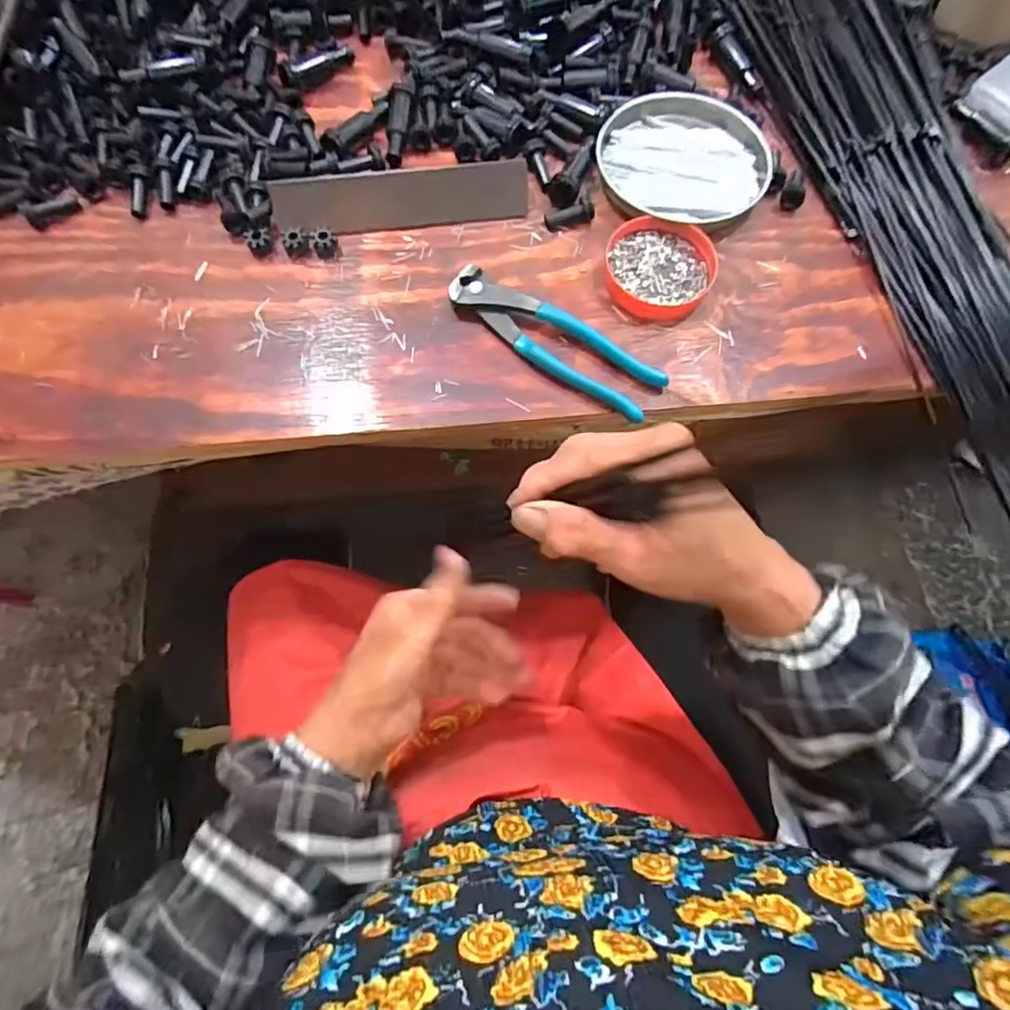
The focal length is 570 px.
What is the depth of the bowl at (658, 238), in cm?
41.7
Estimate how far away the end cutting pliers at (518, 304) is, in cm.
39.5
